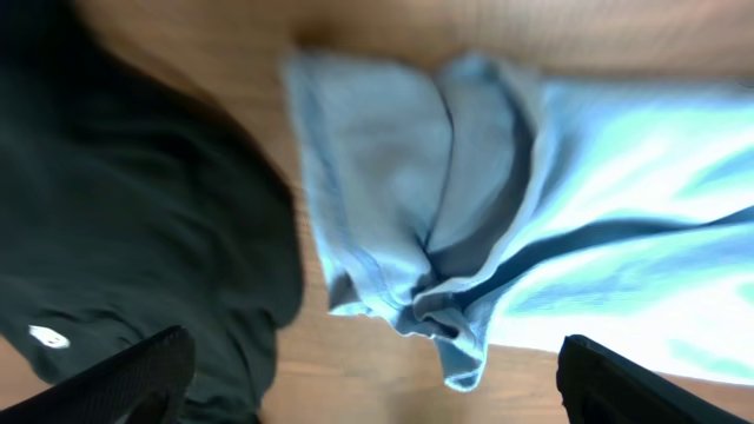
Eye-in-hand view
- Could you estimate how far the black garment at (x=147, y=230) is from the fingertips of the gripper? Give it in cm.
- Approx. 15.5 cm.
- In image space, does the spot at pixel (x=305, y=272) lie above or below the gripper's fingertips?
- Above.
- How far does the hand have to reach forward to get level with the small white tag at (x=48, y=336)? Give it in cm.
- Approx. 12.7 cm.
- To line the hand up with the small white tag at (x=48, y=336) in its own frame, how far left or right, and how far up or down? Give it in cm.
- 22.8 cm left and 12.1 cm down.
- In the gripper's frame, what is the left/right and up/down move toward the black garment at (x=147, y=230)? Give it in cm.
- 11.7 cm left and 2.1 cm down.
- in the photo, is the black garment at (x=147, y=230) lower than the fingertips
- No.
